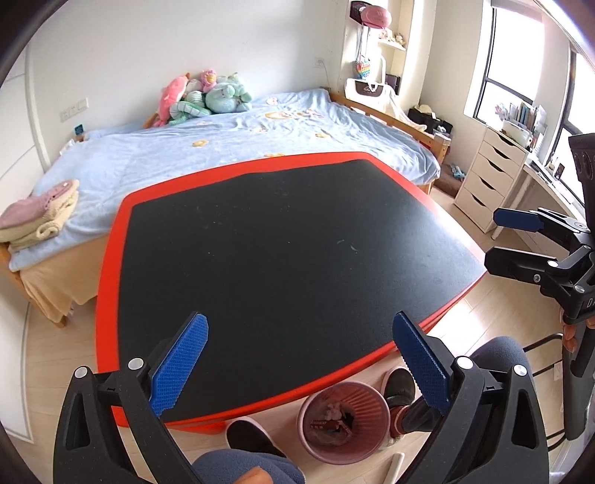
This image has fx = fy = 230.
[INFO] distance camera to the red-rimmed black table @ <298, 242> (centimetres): 36.8
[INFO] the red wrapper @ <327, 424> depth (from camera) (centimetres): 50.3
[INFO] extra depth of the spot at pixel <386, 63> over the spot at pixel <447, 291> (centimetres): 106.8
